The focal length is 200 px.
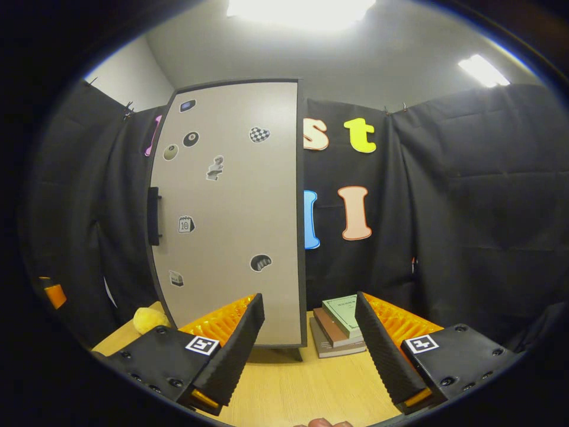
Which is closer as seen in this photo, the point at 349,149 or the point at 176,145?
the point at 176,145

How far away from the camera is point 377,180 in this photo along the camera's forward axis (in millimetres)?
1029

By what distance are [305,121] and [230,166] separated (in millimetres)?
864

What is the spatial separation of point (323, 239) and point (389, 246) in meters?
0.37

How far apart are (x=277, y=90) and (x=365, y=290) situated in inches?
45.30

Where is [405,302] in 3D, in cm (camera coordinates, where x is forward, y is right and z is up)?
(71.6, 59.4, -51.2)

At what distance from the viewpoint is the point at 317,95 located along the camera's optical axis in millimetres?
1099

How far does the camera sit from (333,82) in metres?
1.10

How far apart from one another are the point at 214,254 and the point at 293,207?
0.715 feet

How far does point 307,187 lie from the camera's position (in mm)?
1024

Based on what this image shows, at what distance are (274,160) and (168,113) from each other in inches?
14.31

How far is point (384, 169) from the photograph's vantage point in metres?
0.98

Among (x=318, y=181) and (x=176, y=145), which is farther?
(x=318, y=181)

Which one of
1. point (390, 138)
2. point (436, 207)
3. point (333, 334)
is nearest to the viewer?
point (333, 334)

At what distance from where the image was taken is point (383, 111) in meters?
1.00

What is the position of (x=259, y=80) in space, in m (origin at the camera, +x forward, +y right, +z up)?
(0.398, -0.085, 0.411)

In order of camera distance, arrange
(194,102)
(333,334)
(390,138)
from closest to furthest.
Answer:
1. (194,102)
2. (333,334)
3. (390,138)

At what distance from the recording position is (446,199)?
24.64 inches

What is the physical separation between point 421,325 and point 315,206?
96.3cm

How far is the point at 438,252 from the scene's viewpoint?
629 millimetres

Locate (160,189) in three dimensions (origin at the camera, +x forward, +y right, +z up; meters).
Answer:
(0.394, -0.308, 0.068)

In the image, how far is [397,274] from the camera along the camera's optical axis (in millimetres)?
805
